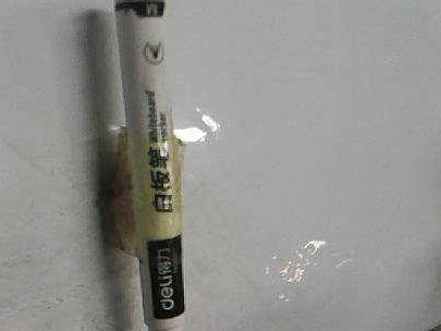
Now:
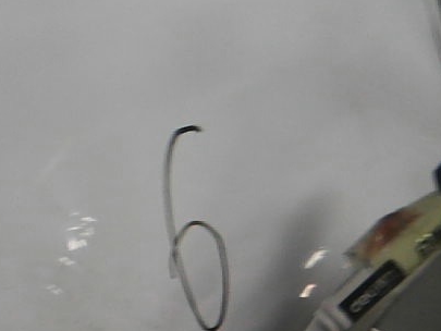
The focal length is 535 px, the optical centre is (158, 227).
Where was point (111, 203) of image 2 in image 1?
[261, 139]
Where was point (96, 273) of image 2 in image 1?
[219, 210]
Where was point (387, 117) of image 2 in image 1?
out of view
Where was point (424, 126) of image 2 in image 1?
out of view
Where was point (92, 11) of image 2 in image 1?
out of view
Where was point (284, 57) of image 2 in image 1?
out of view
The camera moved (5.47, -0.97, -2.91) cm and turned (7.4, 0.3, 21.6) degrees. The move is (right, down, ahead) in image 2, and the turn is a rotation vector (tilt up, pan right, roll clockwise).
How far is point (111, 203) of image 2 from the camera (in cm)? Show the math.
In image 1: (261, 139)
Lens distortion: small
Without the rotation = (261, 139) rotated by (-7.4, -0.3, -21.6) degrees = (230, 177)
Disparity in x = 230 − 111 = 119 px
Pixels from centre = 230 − 158 = 72 px
Depth = (focal length × move right − pixels from centre × move ahead) / disparity = (535 × 5.47 − 72 × (-2.91)) / 119 = (2926.45 − (-209.52)) / 119 = 3135.97 / 119 = 26.4 cm
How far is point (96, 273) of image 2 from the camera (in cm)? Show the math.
In image 1: (219, 210)
Lens distortion: small
Without the rotation = (219, 210) rotated by (-7.4, -0.3, -21.6) degrees = (219, 257)
Disparity in x = 219 − 96 = 123 px
Pixels from centre = 219 − 158 = 61 px
Depth = (focal length × move right − pixels from centre × move ahead) / disparity = (535 × 5.47 − 61 × (-2.91)) / 123 = (2926.45 − (-177.51)) / 123 = 3103.96 / 123 = 25.2 cm
